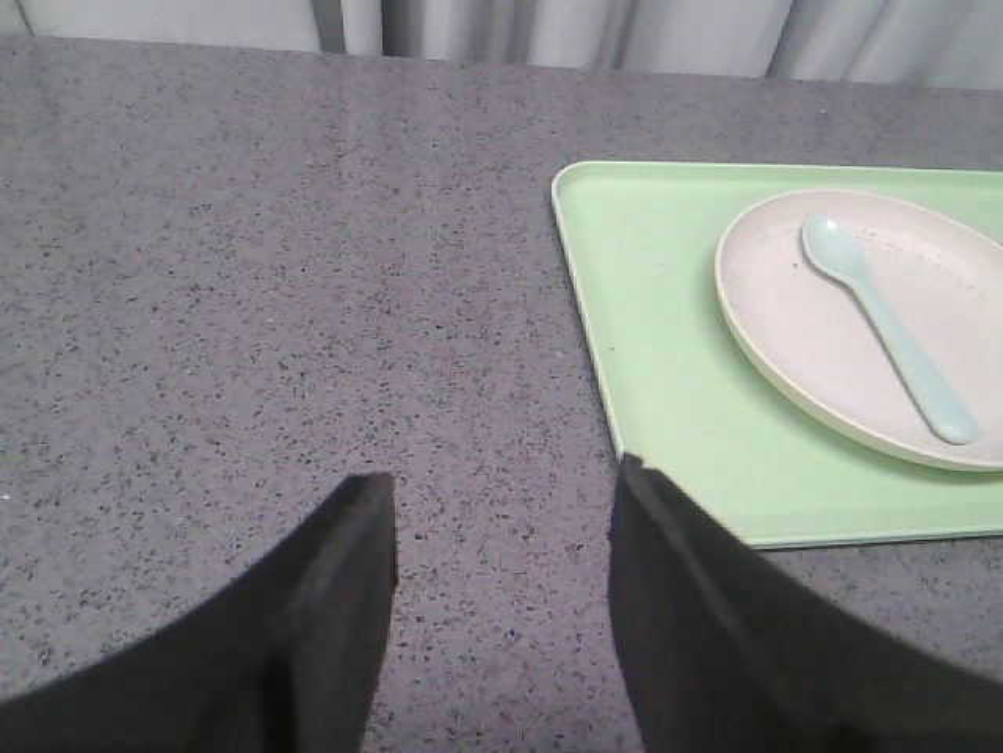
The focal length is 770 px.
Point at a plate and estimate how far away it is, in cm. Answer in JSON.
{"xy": [800, 325], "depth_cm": 42.1}
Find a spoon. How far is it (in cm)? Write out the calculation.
Position in the image: (834, 254)
Opposite edges: (807, 217), (969, 441)
Span in the image = sqrt((969 - 807)^2 + (441 - 217)^2) = 276 px
Actual span ≈ 16.0 cm
Distance from the camera = focal length * actual span / span in the image = 770 * 16.0 / 276 = 44.6 cm
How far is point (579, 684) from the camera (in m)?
0.284
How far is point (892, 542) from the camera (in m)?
0.341
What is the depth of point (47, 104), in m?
0.483
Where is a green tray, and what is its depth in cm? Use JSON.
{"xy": [687, 403], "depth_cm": 37.7}
